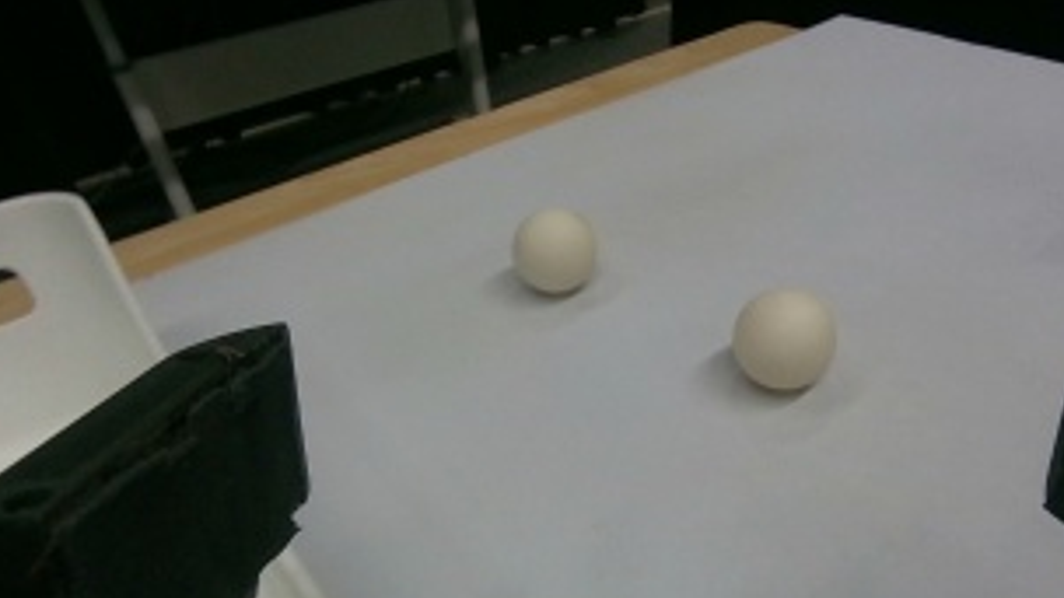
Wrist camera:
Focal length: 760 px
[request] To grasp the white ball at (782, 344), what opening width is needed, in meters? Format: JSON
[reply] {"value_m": 0.038}
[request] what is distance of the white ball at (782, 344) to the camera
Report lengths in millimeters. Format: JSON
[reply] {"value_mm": 280}
